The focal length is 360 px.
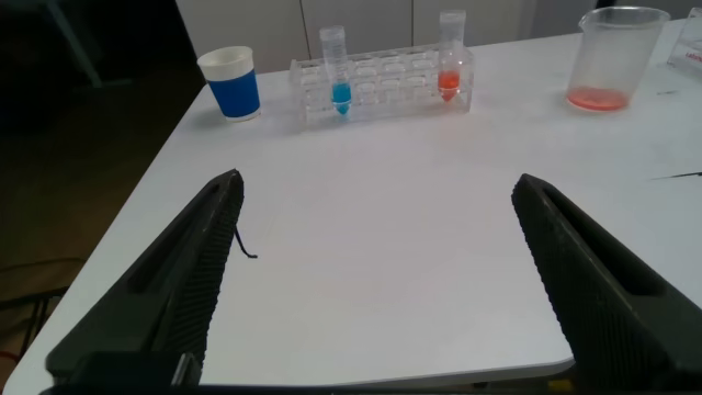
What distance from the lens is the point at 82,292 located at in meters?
0.322

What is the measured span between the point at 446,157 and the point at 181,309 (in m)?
0.374

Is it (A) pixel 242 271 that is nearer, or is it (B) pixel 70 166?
(A) pixel 242 271

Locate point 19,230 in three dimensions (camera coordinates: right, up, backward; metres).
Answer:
(-1.552, -0.166, -1.674)

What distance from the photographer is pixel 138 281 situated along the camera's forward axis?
0.075m

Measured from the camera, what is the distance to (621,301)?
0.231ft

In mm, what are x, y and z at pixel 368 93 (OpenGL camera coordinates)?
(31, 136, -472)

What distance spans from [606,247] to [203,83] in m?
3.072

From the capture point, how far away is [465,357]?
0.240 m

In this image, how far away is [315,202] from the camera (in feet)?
1.235

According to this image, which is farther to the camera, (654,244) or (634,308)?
(654,244)

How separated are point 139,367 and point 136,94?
3.267 m

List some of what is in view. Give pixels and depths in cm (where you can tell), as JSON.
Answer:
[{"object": "red tube", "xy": [449, 55], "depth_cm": 45.0}, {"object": "blue tube", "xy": [337, 71], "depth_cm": 46.6}, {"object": "beaker", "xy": [616, 57]}]

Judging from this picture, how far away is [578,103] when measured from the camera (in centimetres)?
45.6

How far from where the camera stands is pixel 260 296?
296 millimetres

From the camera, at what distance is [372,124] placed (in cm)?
48.3

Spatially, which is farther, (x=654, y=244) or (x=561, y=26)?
(x=561, y=26)

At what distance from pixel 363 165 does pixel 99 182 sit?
202.1 cm
